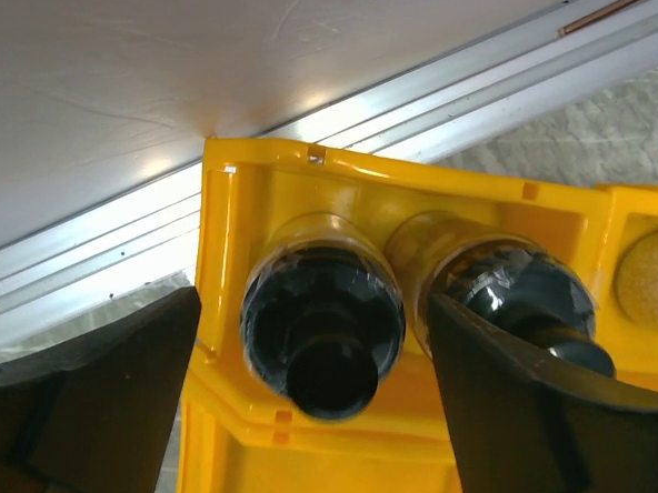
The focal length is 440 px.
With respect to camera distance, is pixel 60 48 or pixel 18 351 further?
pixel 18 351

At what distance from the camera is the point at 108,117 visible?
118mm

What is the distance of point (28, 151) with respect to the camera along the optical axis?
4.65 inches

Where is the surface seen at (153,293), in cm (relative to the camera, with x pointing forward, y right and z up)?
(26.3, -10.6, -2.9)

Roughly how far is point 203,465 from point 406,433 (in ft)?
0.36

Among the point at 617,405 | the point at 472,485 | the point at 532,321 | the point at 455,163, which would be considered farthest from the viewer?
the point at 455,163

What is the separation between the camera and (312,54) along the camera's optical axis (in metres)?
0.14

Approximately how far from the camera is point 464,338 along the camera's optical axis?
11.1cm

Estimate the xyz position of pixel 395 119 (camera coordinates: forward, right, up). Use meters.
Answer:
(0.266, 0.041, 0.078)

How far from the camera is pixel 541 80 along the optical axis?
0.855 ft

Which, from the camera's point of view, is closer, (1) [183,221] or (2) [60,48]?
(2) [60,48]

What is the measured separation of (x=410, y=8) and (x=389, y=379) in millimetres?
166

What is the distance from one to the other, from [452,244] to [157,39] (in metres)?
0.13

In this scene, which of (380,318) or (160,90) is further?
(380,318)

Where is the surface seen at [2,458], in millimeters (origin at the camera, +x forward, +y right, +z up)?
(62, -47, -31)

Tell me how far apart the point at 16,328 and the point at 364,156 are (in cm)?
25.0

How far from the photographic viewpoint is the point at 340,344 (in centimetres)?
11.3

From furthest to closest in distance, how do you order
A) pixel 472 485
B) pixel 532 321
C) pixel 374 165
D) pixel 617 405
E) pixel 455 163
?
1. pixel 455 163
2. pixel 374 165
3. pixel 532 321
4. pixel 472 485
5. pixel 617 405

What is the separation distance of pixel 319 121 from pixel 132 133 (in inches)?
5.47

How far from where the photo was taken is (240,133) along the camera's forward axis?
25.1 centimetres

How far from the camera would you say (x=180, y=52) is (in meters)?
0.10

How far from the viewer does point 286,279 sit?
0.466 feet
